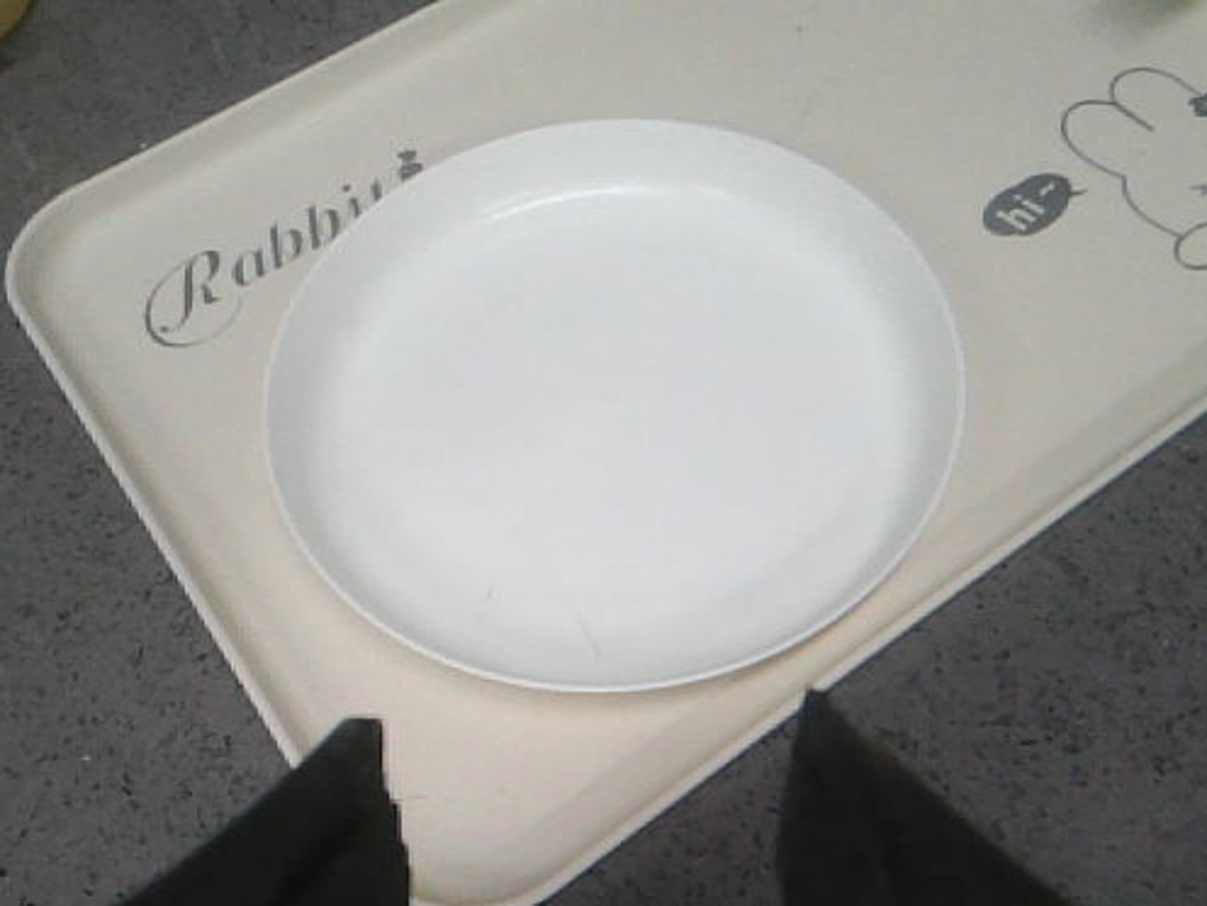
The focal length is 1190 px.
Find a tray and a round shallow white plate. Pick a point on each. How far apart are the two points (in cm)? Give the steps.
Tray: pixel (1118, 293), depth: about 33.7 cm
Round shallow white plate: pixel (614, 395), depth: about 33.2 cm
Offset in the image plane: about 14.4 cm
Depth offset = 33.7 - 33.2 = 0.5 cm
Distance = sqrt(offset in the image plane^2 + depth offset^2) = sqrt(14.4^2 + 0.5^2) = 14.4 cm
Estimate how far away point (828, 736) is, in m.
0.111
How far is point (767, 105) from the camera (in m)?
0.384
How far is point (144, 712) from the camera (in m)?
0.298
